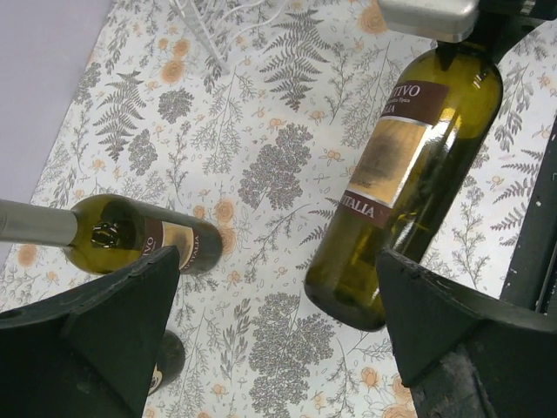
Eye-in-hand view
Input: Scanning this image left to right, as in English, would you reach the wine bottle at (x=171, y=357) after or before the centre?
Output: before
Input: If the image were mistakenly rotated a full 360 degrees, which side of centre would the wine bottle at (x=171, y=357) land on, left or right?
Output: left
